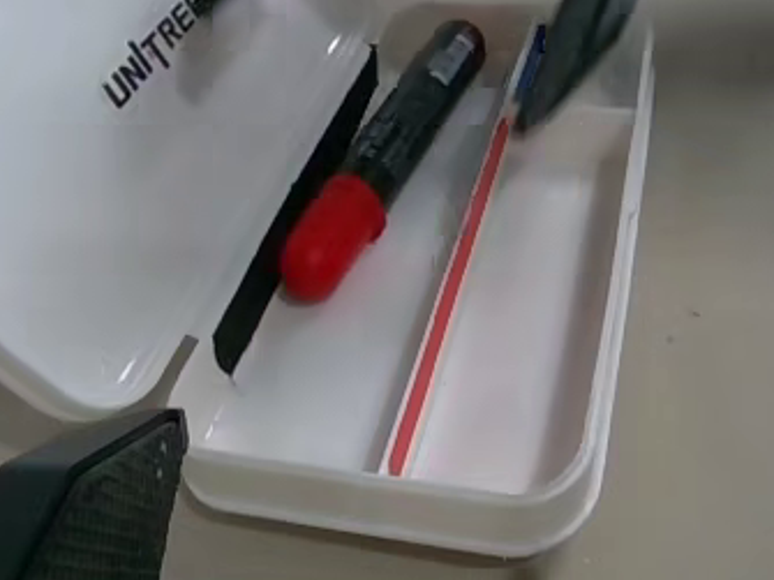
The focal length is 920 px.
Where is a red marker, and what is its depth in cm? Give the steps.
Position in the image: (345, 220)
Opposite edges: (355, 141), (407, 177)
Apparent span = √((407 − 355)² + (177 − 141)²) = 63 px
Real span ≈ 1.7 cm
Distance from the camera = focal length × real span / apparent span = 920 × 1.7 / 63 = 24.8 cm
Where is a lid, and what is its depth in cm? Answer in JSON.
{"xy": [10, 128], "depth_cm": 18.6}
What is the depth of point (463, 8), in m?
0.323
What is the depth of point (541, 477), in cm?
18.6
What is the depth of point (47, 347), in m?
0.173
